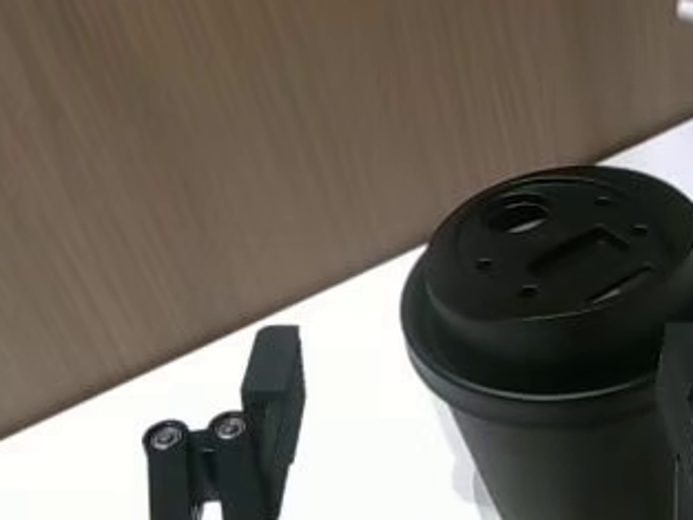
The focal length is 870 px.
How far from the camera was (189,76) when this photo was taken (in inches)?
13.97

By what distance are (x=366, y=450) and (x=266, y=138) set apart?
0.137 m

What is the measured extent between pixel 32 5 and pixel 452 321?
217mm

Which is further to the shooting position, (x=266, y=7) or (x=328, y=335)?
(x=328, y=335)

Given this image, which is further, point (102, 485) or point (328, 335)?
point (328, 335)

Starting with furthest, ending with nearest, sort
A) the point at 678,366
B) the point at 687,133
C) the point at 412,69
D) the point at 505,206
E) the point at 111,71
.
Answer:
the point at 687,133, the point at 412,69, the point at 111,71, the point at 505,206, the point at 678,366

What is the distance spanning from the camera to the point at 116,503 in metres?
0.349

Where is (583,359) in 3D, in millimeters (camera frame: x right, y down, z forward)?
(50, 21, 183)

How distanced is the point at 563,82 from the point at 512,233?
0.237 meters

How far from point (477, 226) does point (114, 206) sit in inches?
8.04

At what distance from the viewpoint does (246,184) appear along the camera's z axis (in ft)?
1.265

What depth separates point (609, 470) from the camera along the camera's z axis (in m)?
0.210

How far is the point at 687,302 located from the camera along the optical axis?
0.186 meters

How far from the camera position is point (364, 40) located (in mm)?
372

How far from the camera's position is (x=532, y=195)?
0.212 m

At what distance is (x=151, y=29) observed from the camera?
341mm

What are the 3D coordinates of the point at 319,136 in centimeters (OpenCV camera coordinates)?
(-1.1, -5.5, 38.7)
